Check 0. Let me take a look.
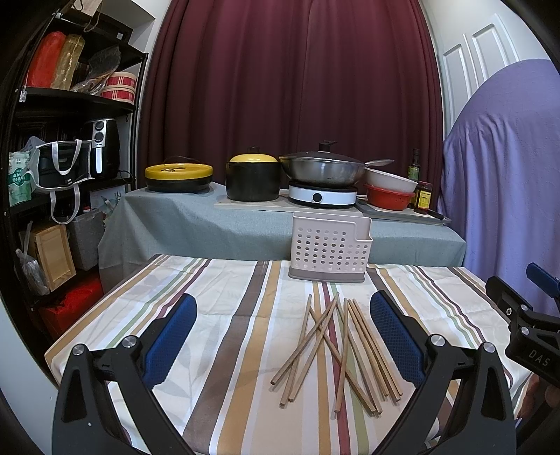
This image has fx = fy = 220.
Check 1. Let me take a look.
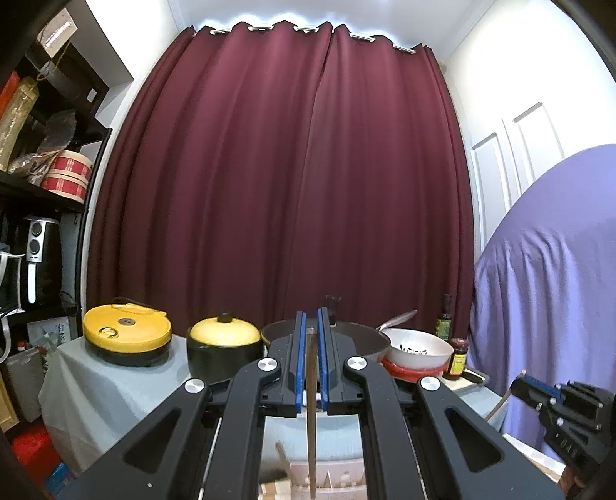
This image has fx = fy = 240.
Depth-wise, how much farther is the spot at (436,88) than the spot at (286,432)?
47.4 cm behind.
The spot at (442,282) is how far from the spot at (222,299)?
Estimated: 90.8 cm.
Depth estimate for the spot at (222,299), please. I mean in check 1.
Roughly 87.6 cm.
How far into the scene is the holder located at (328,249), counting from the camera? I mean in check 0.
Close to 45.8 cm.
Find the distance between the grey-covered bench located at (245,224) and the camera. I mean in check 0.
I'd say 64.2 cm.
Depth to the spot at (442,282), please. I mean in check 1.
Roughly 88.6 cm.
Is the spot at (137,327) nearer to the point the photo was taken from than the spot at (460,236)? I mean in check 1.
yes
